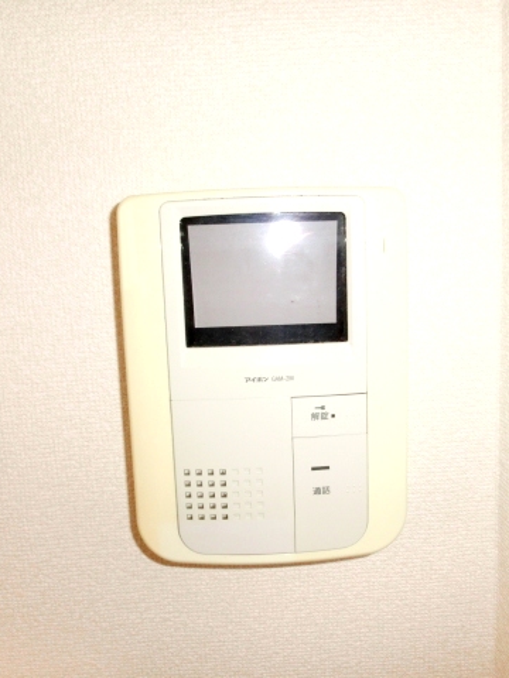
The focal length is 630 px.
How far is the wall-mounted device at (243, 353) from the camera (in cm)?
37.6
